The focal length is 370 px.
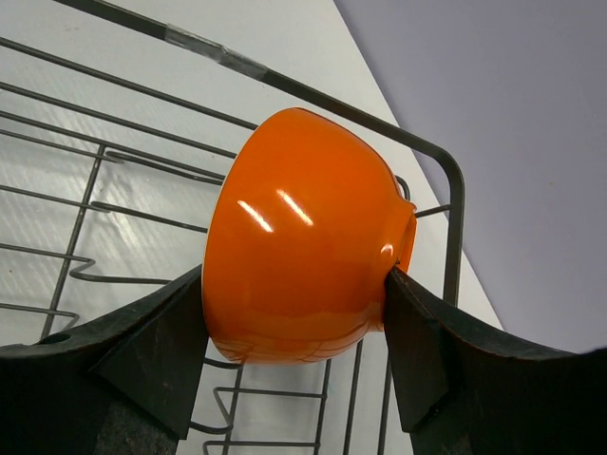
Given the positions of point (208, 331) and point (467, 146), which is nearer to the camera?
point (208, 331)

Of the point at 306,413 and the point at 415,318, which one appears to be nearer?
the point at 415,318

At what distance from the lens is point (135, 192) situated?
0.25 m

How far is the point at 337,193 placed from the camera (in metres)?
0.12

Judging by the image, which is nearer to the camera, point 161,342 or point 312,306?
point 161,342

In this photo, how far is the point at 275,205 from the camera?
0.388 ft

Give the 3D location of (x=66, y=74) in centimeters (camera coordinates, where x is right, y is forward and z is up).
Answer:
(-15.4, 24.3, 10.0)

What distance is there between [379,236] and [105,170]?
19.5 centimetres

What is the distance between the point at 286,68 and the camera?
0.30m

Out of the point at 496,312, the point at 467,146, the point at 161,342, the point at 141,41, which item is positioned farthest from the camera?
the point at 496,312

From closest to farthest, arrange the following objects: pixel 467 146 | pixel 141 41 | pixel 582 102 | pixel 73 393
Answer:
1. pixel 73 393
2. pixel 582 102
3. pixel 141 41
4. pixel 467 146

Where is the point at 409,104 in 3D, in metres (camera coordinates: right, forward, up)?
(0.093, 0.323, 0.107)

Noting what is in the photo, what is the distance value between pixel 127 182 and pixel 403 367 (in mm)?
211

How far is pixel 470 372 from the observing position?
6.2 centimetres

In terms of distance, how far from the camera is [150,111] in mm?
259

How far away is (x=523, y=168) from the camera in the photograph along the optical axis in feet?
0.87

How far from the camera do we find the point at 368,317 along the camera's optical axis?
134mm

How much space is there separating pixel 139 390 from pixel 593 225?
28.2cm

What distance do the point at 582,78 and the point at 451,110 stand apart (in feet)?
0.30

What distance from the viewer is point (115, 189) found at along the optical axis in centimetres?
24.2

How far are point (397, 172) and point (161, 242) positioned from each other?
0.20 metres

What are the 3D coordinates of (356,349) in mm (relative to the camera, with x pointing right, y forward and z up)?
(41, 285, -93)

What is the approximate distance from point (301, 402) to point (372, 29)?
30.4cm
